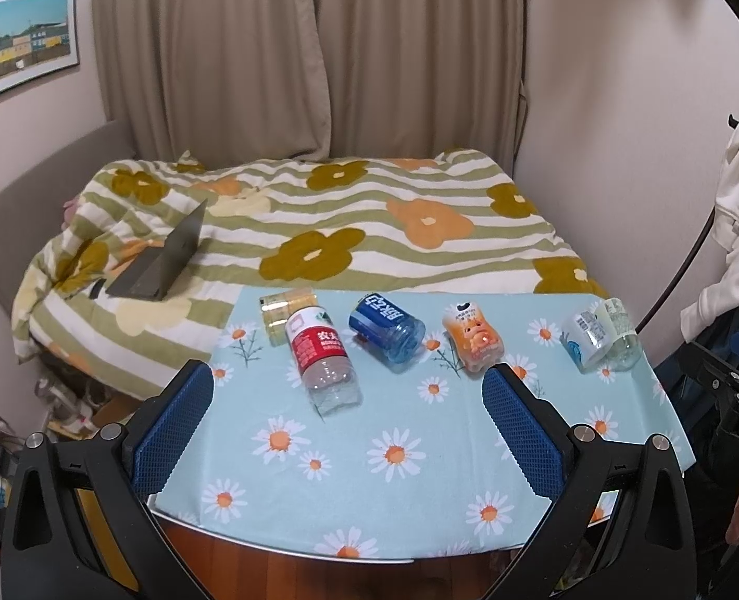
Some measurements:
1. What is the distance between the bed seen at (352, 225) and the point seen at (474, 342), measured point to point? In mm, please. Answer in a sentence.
The distance separating the bed seen at (352, 225) and the point seen at (474, 342) is roughly 661 mm.
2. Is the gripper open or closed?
It is open.
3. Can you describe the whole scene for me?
A table with a light blue daisy cloth stands in front of a bed, and several plastic bottles or containers lie on it. An open laptop sits on the bed, with closed curtains behind. Two dark gripper fingers with blue pads reach in from the bottom of the view.
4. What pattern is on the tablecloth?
It has white daisies with orange centres on a light blue background.
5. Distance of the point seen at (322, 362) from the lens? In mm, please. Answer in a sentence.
The estimated depth of the point seen at (322, 362) from the camera is 361 mm.
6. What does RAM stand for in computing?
Random access memory.
